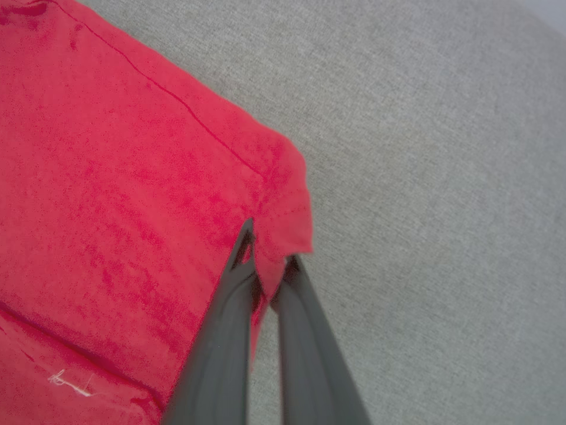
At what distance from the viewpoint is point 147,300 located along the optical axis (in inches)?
6.48

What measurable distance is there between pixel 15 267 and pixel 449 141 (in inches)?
11.21

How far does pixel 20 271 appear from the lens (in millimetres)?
155

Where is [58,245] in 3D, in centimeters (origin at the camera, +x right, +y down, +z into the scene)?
(-13.2, 2.0, 15.8)

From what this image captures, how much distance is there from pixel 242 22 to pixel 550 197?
249mm

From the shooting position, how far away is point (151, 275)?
0.166 meters

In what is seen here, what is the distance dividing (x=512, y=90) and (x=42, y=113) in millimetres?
317

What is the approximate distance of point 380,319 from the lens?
0.626 feet

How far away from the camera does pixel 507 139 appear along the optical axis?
0.213m

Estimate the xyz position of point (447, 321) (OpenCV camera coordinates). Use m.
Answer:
(0.109, 0.072, 0.199)

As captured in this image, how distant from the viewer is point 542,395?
0.215m

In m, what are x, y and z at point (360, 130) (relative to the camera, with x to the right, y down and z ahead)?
(0.049, -0.053, 0.190)

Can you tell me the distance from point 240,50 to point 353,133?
8.8 cm

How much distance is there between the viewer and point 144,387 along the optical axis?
0.162 m

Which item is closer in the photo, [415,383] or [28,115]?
[28,115]

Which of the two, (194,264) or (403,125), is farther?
(403,125)

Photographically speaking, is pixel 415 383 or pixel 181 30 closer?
pixel 181 30

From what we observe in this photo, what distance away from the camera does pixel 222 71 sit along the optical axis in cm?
17.5

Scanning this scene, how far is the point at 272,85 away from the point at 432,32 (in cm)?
12.6

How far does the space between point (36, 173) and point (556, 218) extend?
1.148ft

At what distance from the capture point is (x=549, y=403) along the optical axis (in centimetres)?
21.7
